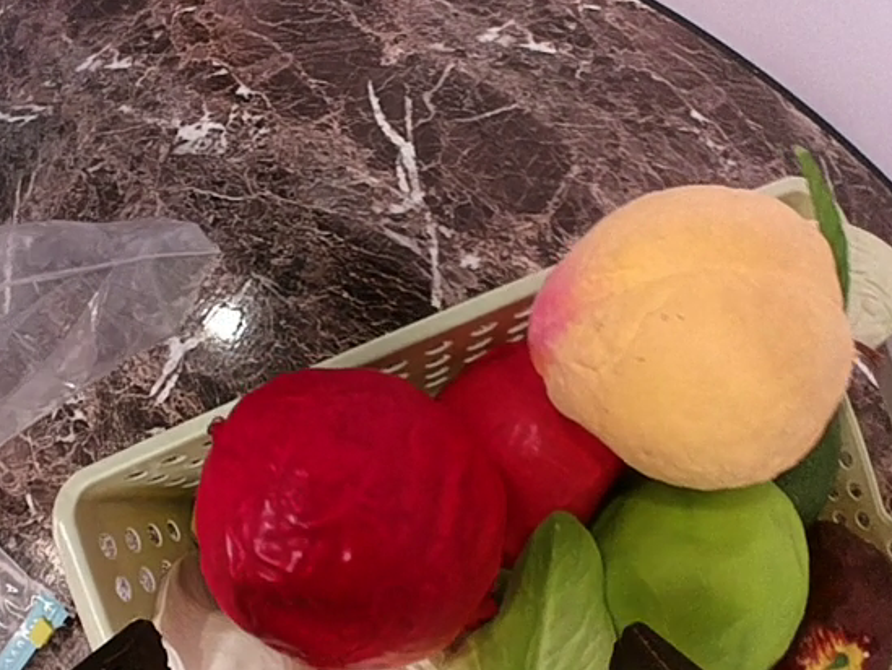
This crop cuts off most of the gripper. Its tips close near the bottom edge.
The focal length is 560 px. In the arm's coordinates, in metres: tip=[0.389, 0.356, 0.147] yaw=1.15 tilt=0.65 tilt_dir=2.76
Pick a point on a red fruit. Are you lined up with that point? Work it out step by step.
Red fruit: at (350, 500)
Where the gripper would land if lowered vertically: (392, 644)
Offset right in the picture ≈ -0.007 m
Offset up in the picture ≈ 0.030 m
Picture right, in the arm's axes = (cos(yaw), sin(yaw)) = (cos(1.15), sin(1.15)) = (0.408, 0.913)
Picture up, in the arm's axes = (-sin(yaw), cos(yaw)) = (-0.913, 0.408)
Move = offset right × picture right + offset up × picture up = -0.007 × (0.408, 0.913) + 0.030 × (-0.913, 0.408) = (-0.030, 0.006) m
New position = tip + move = (0.389, 0.356) + (-0.030, 0.006) = (0.359, 0.362) m
Length of the move = √((-0.030)² + 0.006²) = 0.031 m
Lined up (within 0.02 m)? 0.031 ≥ 0.02, so no
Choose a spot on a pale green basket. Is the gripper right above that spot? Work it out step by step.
Pale green basket: at (122, 511)
Where the gripper would land if lowered vertically: (392, 644)
Offset right in the picture ≈ -0.093 m
Offset up in the picture ≈ 0.023 m
Picture right, in the arm's axes = (cos(yaw), sin(yaw)) = (cos(1.15), sin(1.15)) = (0.408, 0.913)
Picture up, in the arm's axes = (-sin(yaw), cos(yaw)) = (-0.913, 0.408)
Move = offset right × picture right + offset up × picture up = -0.093 × (0.408, 0.913) + 0.023 × (-0.913, 0.408) = (-0.059, -0.076) m
New position = tip + move = (0.389, 0.356) + (-0.059, -0.076) = (0.330, 0.280) m
Length of the move = √((-0.059)² + (-0.076)²) = 0.096 m
Lined up (within 0.02 m)? 0.096 ≥ 0.02, so no
